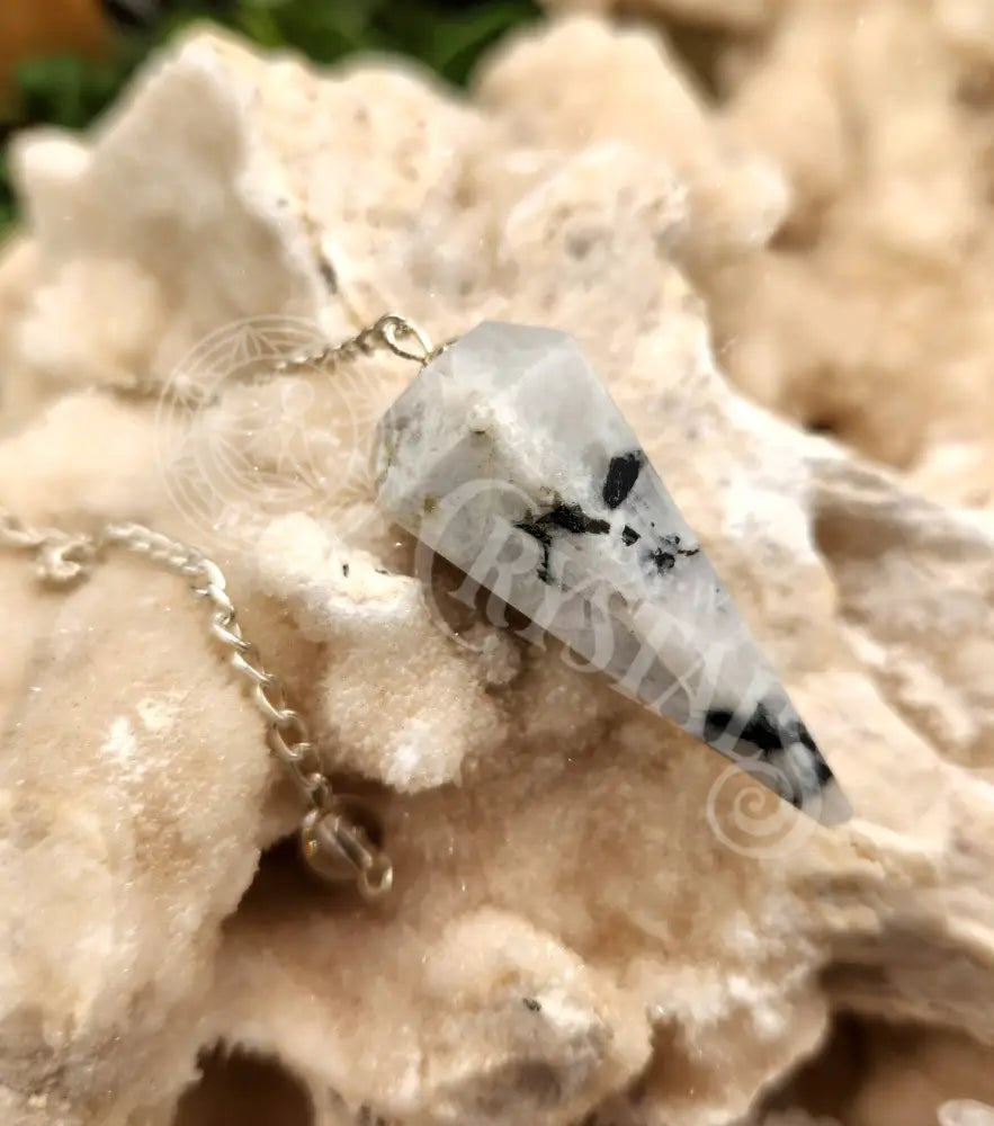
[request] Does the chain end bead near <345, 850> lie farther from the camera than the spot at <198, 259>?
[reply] no
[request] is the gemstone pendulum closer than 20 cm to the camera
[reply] yes
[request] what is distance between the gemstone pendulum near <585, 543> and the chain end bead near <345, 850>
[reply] 2.6 cm
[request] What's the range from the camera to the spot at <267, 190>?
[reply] 12.2 cm
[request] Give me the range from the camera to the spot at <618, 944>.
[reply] 11.0 cm
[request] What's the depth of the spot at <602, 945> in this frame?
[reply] 11.0 cm
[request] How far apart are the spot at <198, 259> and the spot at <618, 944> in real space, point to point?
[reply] 6.3 cm
